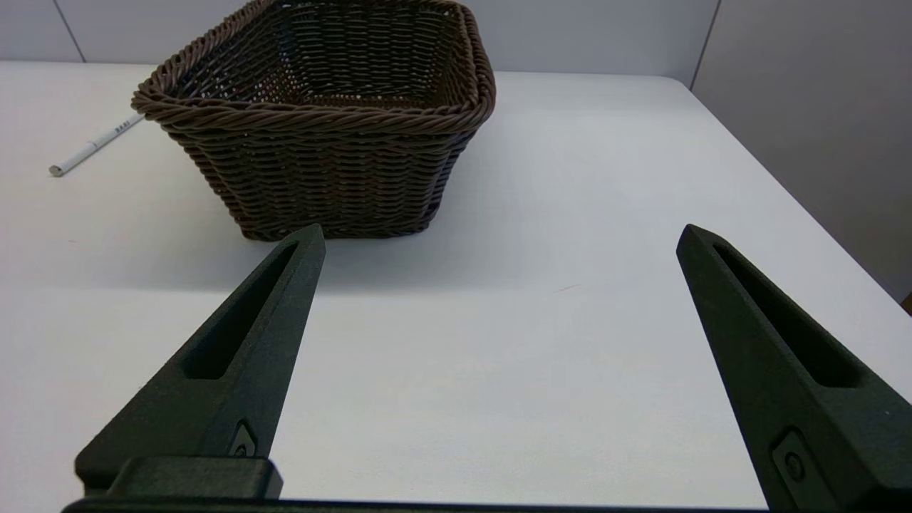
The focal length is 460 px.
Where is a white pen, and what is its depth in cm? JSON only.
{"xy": [58, 169], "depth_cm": 39.8}
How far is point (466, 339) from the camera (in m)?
0.261
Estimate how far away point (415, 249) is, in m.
0.325
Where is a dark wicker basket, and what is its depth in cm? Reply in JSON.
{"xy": [328, 141], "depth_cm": 25.6}
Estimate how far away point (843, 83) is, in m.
0.576
